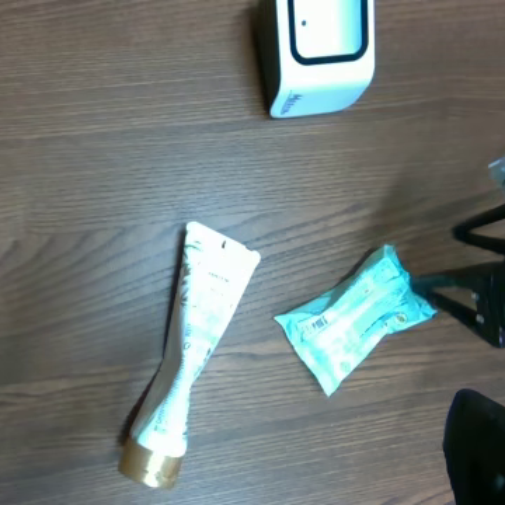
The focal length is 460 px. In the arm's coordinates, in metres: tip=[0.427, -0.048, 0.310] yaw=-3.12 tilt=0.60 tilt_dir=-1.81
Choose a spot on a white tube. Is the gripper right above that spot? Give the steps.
White tube: pixel (219, 261)
Spot straight below the gripper: (134, 332)
Offset right in the image: about 0.069 m
Offset up in the image: about 0.062 m
Image right, in the arm's axes = (cos(yaw), sin(yaw)) = (cos(-3.12), sin(-3.12)) = (-1.000, -0.022)
Image up, in the arm's axes = (-sin(yaw), cos(yaw)) = (0.022, -1.000)
Move = offset right * image right + offset up * image up = 0.069 * (-1.000, -0.022) + 0.062 * (0.022, -1.000) = (-0.068, -0.064) m
Goal = tip + move = (0.427, -0.048) + (-0.068, -0.064) = (0.359, -0.112) m
Length of the move = sqrt((-0.068)^2 + (-0.064)^2) = 0.093 m
Lined up (within 0.02 m)? 0.093 >= 0.02, so no
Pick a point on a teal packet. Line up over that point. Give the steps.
Teal packet: pixel (372, 307)
Spot straight below the gripper: (134, 332)
Offset right in the image: about 0.218 m
Offset up in the image: about 0.023 m
Image right, in the arm's axes = (cos(yaw), sin(yaw)) = (cos(-3.12), sin(-3.12)) = (-1.000, -0.022)
Image up, in the arm's axes = (-sin(yaw), cos(yaw)) = (0.022, -1.000)
Move = offset right * image right + offset up * image up = 0.218 * (-1.000, -0.022) + 0.023 * (0.022, -1.000) = (-0.217, -0.028) m
Goal = tip + move = (0.427, -0.048) + (-0.217, -0.028) = (0.210, -0.076) m
Length of the move = sqrt((-0.217)^2 + (-0.028)^2) = 0.219 m
Lined up to begin with (within 0.02 m)? 0.219 >= 0.02, so no
